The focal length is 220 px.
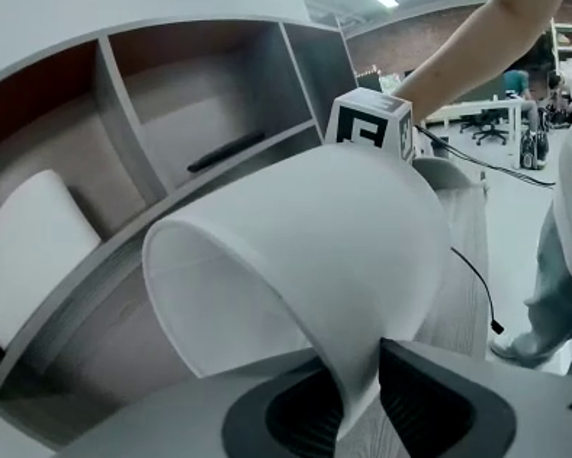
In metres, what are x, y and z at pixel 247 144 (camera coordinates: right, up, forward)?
(-0.076, 0.155, 0.412)

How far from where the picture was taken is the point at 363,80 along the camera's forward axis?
215.4 centimetres

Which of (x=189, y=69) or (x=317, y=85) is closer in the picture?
(x=189, y=69)

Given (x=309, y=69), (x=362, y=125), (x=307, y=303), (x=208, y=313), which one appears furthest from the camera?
(x=309, y=69)

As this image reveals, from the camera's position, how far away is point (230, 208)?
102mm

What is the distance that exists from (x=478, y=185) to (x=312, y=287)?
31.26 inches

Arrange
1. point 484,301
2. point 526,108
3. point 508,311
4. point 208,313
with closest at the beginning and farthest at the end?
1. point 208,313
2. point 484,301
3. point 508,311
4. point 526,108

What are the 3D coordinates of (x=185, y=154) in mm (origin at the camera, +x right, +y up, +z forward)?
(-187, 132, 400)

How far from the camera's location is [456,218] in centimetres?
45.8

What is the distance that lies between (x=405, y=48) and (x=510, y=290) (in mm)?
5012

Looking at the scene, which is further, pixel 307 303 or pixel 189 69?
pixel 189 69

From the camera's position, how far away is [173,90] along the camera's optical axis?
375mm

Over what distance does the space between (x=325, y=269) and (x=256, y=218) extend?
0.120 feet

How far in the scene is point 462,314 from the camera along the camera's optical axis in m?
0.267

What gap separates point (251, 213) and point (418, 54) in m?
5.437

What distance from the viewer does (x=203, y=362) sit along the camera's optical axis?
0.479 feet

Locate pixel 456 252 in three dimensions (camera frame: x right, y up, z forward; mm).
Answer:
(355, -48, 367)

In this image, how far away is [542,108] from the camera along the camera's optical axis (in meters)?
1.552

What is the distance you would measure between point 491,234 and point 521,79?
8.225 ft

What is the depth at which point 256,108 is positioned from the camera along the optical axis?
50.0 centimetres

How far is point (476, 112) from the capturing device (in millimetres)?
1481

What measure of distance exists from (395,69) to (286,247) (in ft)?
17.969

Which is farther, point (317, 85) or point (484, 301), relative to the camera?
point (317, 85)
